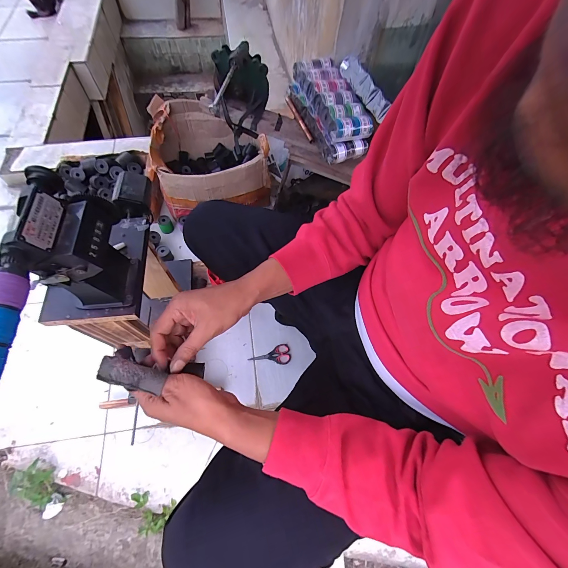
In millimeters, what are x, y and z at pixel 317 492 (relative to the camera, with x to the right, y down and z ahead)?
(37, 234, 303)

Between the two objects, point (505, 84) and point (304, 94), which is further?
point (304, 94)

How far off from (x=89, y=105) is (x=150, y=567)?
1.940m

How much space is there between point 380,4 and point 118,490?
129.7cm

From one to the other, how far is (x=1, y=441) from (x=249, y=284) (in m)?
0.823

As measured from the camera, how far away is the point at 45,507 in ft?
2.057

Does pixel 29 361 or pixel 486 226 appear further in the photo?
pixel 29 361

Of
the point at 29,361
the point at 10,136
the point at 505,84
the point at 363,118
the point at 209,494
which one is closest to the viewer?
the point at 505,84

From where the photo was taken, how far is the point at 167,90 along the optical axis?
2.090 metres

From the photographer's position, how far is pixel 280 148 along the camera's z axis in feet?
3.251

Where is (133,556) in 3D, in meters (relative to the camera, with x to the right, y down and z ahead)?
(-0.349, 0.634, 0.613)

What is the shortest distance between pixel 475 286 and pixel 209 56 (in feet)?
8.632

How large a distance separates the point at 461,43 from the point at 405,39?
0.684 m

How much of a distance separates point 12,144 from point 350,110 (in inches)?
52.00

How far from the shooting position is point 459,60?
0.221m

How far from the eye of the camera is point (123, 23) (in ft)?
6.331

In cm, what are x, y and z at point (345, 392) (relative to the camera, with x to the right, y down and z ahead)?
(10.0, 17.8, 44.4)

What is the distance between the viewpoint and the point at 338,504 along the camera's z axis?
0.300 meters

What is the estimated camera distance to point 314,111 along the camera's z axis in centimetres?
69.3

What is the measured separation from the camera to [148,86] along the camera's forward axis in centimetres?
210.9

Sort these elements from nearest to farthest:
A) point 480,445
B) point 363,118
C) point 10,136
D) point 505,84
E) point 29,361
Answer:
point 505,84
point 480,445
point 363,118
point 29,361
point 10,136

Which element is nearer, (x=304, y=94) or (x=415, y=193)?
(x=415, y=193)

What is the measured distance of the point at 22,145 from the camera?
3.508ft
